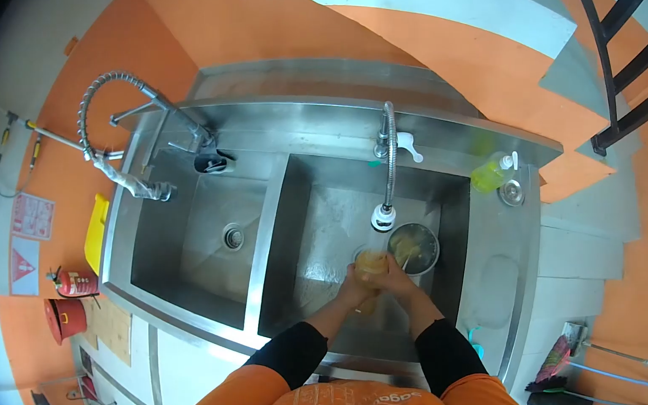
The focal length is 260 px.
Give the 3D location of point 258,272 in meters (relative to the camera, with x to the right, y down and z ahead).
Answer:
(-0.174, 0.181, 0.646)

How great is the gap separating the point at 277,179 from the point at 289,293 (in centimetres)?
41.7

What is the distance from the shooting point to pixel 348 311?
537 millimetres

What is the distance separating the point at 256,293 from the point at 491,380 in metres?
0.571

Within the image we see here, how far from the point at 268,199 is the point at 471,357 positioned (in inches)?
24.10

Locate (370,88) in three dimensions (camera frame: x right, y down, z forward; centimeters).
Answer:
(31.9, -82.1, 171.3)

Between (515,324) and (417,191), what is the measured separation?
59.9cm

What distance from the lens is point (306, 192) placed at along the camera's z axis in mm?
956

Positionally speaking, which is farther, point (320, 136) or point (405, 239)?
point (405, 239)

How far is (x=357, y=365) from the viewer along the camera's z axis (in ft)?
1.816

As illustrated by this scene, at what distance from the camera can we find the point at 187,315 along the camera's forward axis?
652 mm

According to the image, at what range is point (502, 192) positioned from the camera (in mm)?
582

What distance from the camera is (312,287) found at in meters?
0.906

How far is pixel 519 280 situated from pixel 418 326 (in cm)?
32.7

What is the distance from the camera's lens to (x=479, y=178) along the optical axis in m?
0.566

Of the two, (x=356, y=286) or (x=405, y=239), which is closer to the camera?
(x=356, y=286)

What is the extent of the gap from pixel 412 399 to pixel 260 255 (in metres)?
0.501

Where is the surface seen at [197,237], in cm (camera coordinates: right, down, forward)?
(-56.7, 14.7, 104.8)

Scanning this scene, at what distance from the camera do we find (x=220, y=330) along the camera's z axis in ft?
2.040

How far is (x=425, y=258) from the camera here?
0.828 metres
